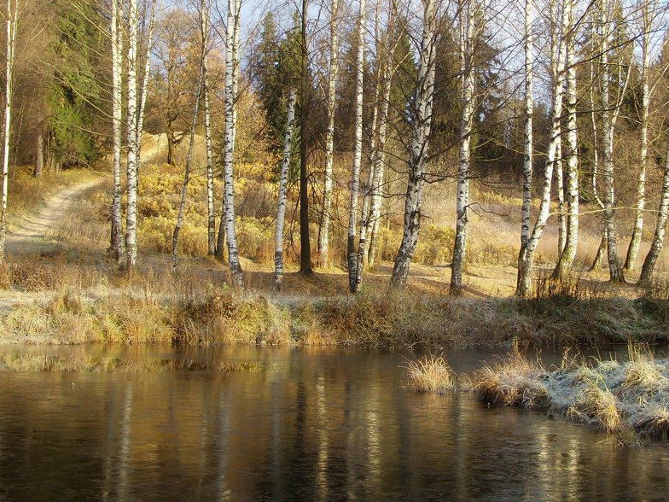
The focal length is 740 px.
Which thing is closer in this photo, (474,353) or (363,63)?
(474,353)

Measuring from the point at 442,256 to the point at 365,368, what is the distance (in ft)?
68.3

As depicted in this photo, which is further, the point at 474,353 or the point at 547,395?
the point at 474,353

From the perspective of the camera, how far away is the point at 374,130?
26551 millimetres

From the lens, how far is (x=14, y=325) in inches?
749

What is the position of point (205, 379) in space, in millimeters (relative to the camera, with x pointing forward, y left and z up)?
(14405, 2501, -2487)

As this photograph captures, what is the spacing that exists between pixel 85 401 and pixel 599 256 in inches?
1089

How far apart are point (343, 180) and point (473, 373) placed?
1034 inches

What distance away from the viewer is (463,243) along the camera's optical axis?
24197mm

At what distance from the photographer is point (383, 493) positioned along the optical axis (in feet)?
25.1

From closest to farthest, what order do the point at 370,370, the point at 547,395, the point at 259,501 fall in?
the point at 259,501 < the point at 547,395 < the point at 370,370

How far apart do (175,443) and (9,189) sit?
37970mm

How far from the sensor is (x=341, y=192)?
43472 mm

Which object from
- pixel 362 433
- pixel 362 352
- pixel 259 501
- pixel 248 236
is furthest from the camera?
pixel 248 236

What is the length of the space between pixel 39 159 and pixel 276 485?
47.5 metres

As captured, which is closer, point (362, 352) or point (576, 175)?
point (362, 352)

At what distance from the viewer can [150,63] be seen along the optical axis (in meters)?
33.8

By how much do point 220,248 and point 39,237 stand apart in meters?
9.81

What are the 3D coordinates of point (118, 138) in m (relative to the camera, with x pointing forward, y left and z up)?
(27.76, 8.10, 4.21)

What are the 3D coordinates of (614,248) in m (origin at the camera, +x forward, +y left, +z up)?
(28.41, -10.88, 0.12)

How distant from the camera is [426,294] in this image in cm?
2293

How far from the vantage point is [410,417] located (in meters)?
11.5

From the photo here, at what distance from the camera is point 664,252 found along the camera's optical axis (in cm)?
3633
